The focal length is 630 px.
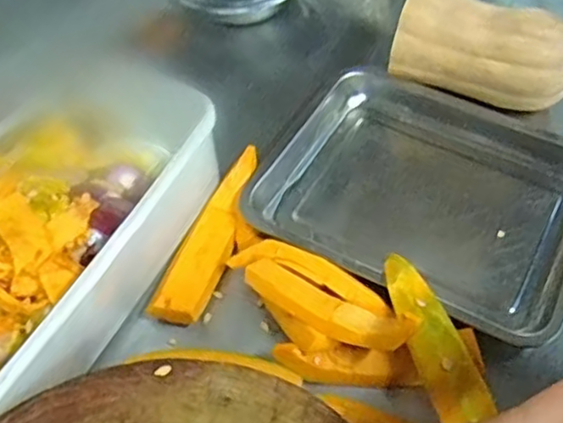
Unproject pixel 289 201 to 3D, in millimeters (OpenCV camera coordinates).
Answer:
(12, -12, 716)

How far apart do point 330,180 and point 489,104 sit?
224 millimetres

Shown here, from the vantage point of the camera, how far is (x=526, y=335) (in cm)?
55.9

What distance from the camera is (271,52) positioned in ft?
3.156

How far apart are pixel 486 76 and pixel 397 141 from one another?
0.134 m

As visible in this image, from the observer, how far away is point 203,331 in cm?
66.1

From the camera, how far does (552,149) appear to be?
2.277 ft

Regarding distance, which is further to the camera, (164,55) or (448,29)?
(164,55)

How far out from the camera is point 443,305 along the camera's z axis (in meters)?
0.566

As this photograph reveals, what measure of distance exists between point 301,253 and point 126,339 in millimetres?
201

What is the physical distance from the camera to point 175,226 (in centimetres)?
71.0

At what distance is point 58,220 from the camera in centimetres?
64.4

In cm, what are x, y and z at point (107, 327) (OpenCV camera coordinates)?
(-16.3, 11.1, 65.4)

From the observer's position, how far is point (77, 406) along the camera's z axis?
1.702 feet

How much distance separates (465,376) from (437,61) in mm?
379

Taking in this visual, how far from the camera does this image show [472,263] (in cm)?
64.8

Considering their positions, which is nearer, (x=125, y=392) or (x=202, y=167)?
(x=125, y=392)

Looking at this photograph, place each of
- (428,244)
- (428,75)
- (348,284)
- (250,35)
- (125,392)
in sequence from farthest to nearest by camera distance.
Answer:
(250,35) > (428,75) > (428,244) > (348,284) > (125,392)

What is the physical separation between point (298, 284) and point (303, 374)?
8.2cm

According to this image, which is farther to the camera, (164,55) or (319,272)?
(164,55)

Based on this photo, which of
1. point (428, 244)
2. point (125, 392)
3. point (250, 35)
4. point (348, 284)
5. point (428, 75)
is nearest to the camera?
point (125, 392)

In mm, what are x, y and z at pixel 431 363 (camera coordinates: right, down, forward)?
(132, 133, 542)

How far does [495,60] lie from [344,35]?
1.026ft
